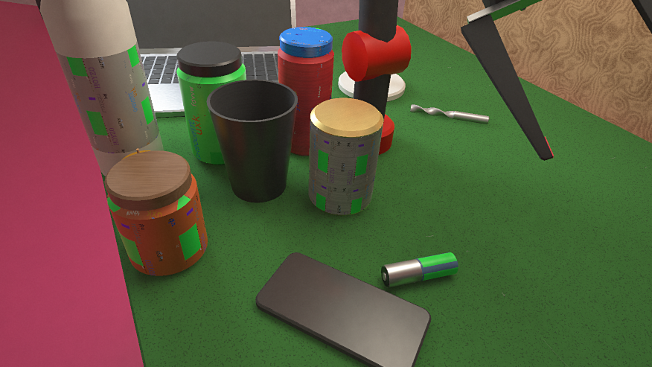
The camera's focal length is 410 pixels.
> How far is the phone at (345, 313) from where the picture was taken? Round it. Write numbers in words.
thirty-five centimetres
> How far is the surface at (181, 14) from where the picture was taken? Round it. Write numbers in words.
seventy-three centimetres
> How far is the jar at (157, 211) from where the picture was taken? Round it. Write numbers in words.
thirty-three centimetres
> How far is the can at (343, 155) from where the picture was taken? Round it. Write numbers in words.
forty centimetres
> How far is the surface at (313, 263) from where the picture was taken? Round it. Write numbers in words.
thirty-nine centimetres
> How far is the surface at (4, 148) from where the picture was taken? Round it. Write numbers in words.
one hundred seventy-eight centimetres
